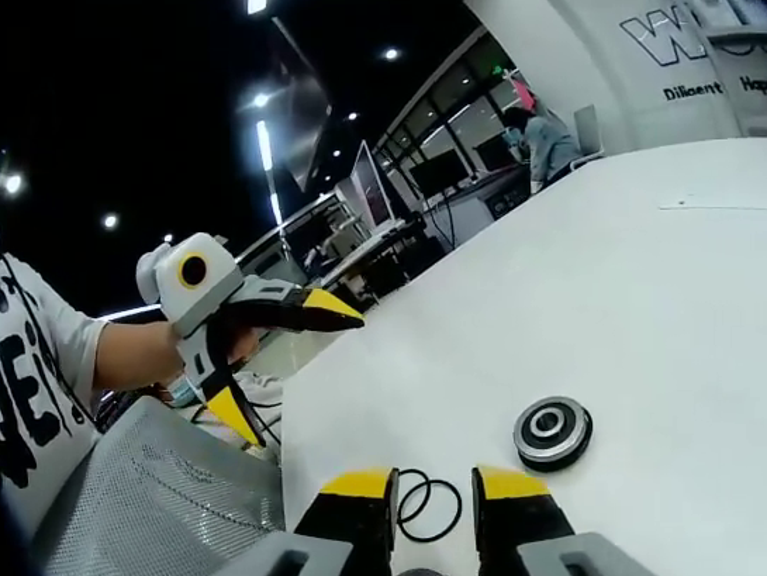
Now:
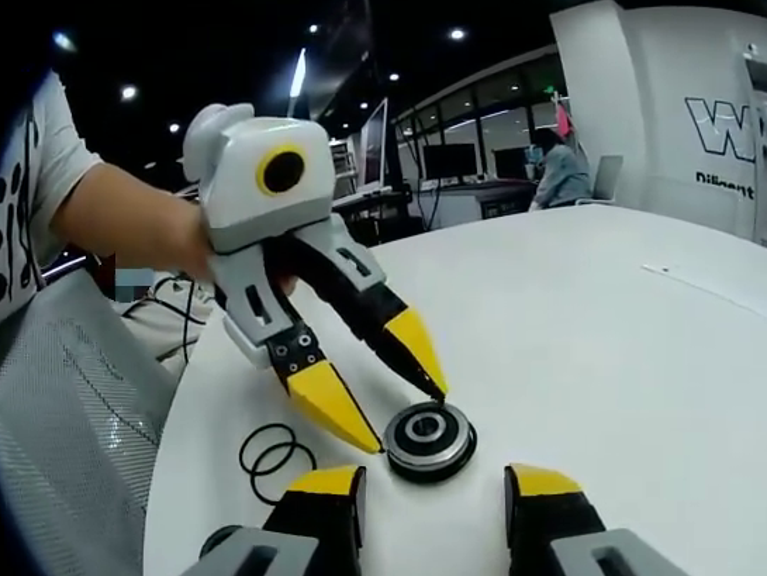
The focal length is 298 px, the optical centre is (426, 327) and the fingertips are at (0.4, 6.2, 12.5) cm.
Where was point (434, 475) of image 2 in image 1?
[562, 461]
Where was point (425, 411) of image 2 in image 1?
[544, 408]
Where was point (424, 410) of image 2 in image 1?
[543, 407]
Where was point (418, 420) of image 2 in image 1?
[539, 417]
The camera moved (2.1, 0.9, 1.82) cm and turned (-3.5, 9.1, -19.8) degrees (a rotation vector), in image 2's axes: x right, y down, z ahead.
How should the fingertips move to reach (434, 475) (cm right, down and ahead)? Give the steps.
In image 1: (562, 461)
Lens distortion: too large to triangulate
Estimated depth ≈ 12.4 cm
Right of the camera ≈ 0.4 cm
Down from the camera ≈ 6.7 cm
From the fingertips = (right, down, depth) - fingertips = (0.4, 6.7, 12.4) - (0.4, 6.2, 12.5) = (0.0, 0.5, -0.1) cm
Would closing now pinch that exact spot? yes
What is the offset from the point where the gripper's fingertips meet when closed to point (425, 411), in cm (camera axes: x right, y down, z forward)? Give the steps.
In image 1: (544, 408)
Lens distortion: too large to triangulate
Estimated depth ≈ 14.6 cm
Right of the camera ≈ 0.0 cm
Down from the camera ≈ 4.3 cm
From the fingertips = (right, down, depth) - fingertips = (0.0, 4.3, 14.6) - (0.4, 6.2, 12.5) = (-0.4, -1.9, 2.1) cm
Would closing now pinch that exact spot? no
